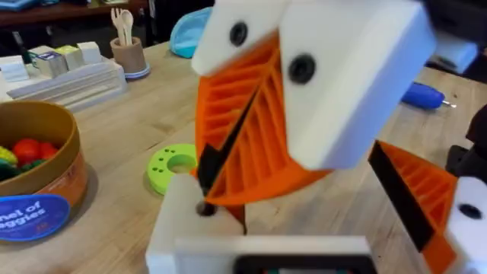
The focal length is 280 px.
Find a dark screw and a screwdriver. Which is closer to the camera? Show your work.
Dark screw: at (303, 65), depth ≈ 11.0 cm
Screwdriver: at (423, 97), depth ≈ 56.9 cm
Comparison: 11.0 < 56.9
Closer to the camera: dark screw
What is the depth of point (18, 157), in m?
0.296
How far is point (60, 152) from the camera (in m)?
0.259
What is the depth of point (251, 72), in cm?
14.2
